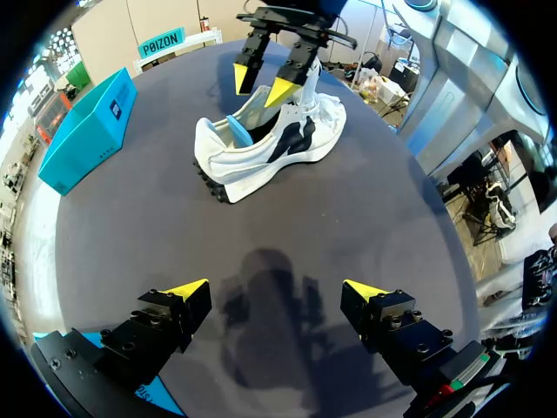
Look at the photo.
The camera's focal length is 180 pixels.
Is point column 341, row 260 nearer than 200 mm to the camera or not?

no

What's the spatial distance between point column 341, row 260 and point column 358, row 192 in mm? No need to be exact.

119

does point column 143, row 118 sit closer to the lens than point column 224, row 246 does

no

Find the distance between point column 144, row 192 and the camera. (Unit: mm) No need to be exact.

273

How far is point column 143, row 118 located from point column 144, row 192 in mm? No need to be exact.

272

